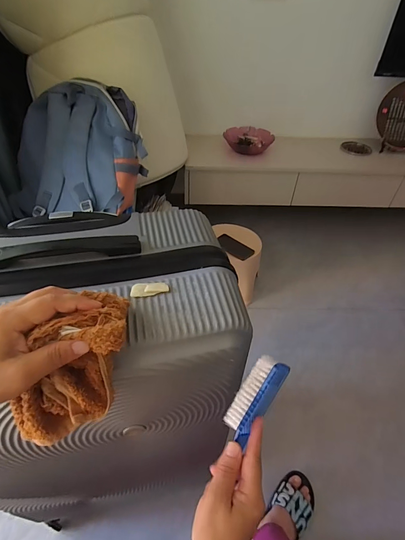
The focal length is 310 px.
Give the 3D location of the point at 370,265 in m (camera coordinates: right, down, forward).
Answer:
(0.949, -0.024, 1.761)

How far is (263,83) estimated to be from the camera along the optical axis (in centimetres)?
153.6

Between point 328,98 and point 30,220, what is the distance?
1602mm

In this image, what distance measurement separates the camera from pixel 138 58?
112.7 centimetres

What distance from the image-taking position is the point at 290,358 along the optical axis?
118.8 centimetres

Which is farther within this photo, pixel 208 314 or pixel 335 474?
pixel 335 474

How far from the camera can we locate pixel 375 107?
5.071ft

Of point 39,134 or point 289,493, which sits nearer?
point 289,493

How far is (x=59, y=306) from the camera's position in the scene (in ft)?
0.904

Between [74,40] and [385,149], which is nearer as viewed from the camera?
[74,40]

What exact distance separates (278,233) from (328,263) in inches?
12.82

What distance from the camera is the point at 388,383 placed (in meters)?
1.118

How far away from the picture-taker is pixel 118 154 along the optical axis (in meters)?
0.962

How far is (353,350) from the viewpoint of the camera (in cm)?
122.8

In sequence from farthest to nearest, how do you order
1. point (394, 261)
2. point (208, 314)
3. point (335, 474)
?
1. point (394, 261)
2. point (335, 474)
3. point (208, 314)

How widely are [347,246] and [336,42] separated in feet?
3.403

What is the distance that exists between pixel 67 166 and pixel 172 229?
2.134 ft

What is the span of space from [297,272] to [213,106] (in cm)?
95.3

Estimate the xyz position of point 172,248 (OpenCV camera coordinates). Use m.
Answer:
(-0.043, -0.031, 0.444)

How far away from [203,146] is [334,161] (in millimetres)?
718

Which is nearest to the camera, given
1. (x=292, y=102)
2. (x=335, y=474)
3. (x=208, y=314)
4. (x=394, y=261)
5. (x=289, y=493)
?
(x=208, y=314)

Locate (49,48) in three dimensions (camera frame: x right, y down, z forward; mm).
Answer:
(-492, -711, 999)

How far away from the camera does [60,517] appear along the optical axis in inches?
33.56
